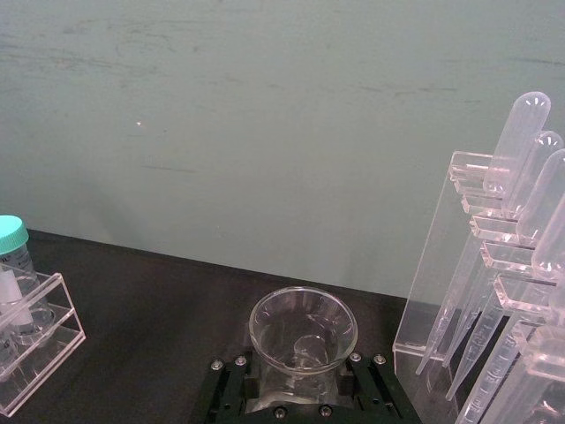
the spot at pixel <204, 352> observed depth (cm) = 30.5
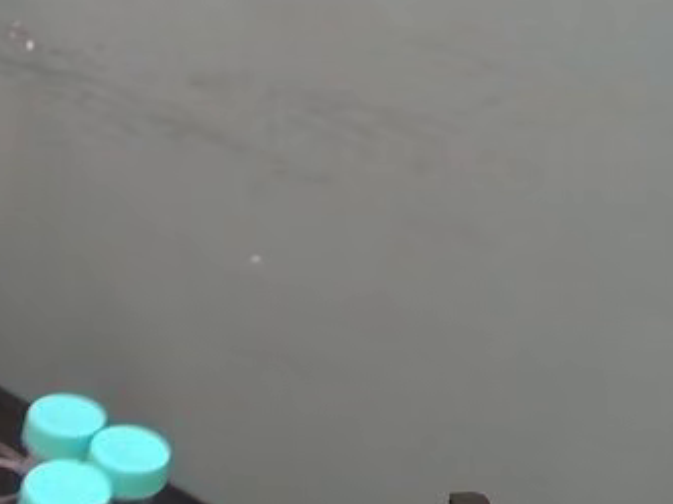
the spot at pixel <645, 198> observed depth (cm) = 61.2
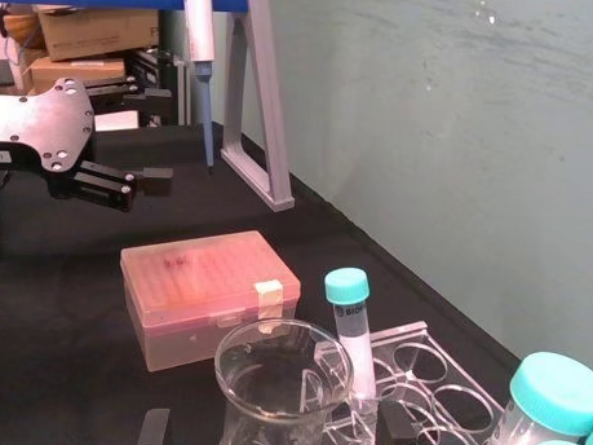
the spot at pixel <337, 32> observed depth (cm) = 98.0
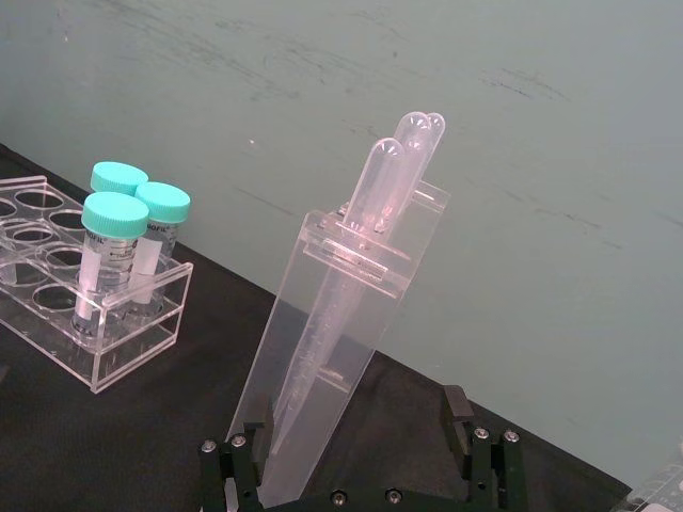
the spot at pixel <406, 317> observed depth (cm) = 70.7
